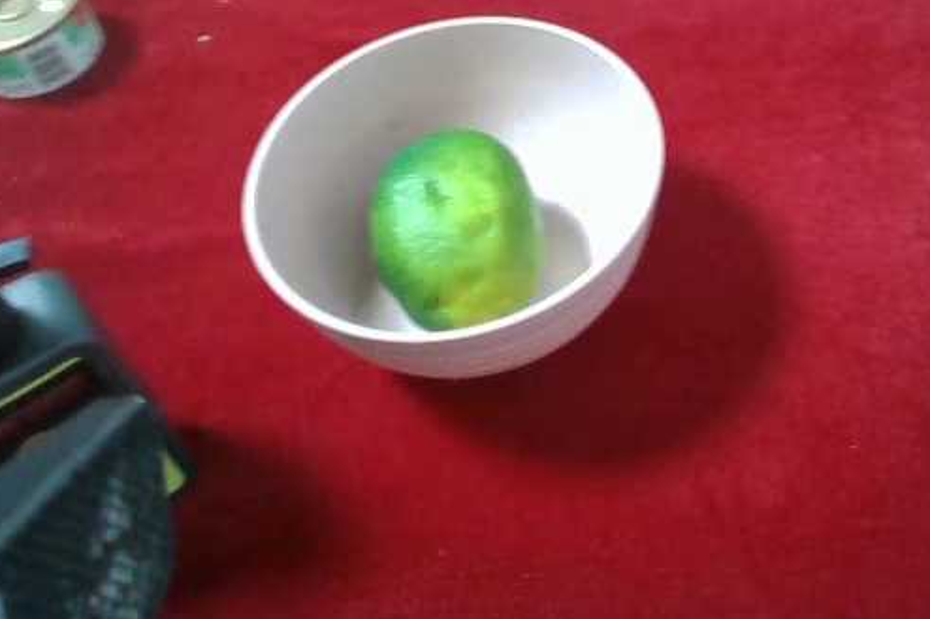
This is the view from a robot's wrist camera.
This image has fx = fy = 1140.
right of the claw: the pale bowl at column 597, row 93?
yes
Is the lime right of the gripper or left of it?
Left, as far as I can tell.
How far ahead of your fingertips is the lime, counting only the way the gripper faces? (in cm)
Around 26.9 cm to go.
